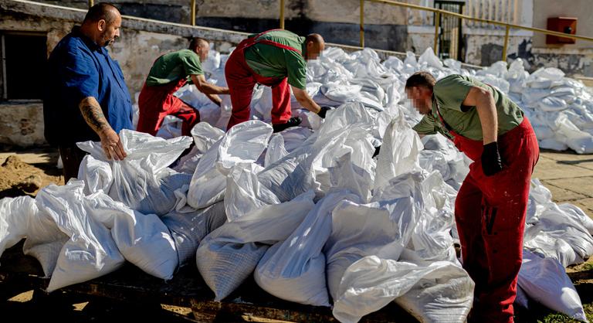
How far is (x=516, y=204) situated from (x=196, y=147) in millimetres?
2181

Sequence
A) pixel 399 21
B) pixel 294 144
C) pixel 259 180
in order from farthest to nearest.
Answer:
1. pixel 399 21
2. pixel 294 144
3. pixel 259 180

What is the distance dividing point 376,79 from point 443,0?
6.88m

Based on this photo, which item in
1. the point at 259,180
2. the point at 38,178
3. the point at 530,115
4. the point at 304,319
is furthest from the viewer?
the point at 530,115

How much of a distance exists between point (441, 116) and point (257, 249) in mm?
1090

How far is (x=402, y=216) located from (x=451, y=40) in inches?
427

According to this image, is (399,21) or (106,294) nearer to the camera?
(106,294)

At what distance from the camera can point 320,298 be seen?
84.6 inches

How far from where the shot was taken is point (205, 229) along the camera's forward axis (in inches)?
105

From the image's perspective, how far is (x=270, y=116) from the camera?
16.0 ft

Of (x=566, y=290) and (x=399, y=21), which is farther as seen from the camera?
(x=399, y=21)

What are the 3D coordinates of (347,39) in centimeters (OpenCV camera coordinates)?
(102, -242, 1107)

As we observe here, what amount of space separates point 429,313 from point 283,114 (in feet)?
9.23

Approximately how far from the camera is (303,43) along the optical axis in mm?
4391

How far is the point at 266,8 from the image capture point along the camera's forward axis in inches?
422

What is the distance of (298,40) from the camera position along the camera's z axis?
4.31 meters

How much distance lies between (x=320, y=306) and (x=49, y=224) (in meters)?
1.32

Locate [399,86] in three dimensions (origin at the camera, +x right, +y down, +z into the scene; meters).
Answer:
(1.09, -0.80, 5.94)

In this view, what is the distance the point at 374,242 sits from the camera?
2.26 meters

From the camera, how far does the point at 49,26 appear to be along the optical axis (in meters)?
6.93

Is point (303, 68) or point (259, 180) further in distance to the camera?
point (303, 68)

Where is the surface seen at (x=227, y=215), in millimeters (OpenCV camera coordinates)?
(-304, 236, 2455)

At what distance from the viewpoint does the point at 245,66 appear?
439cm
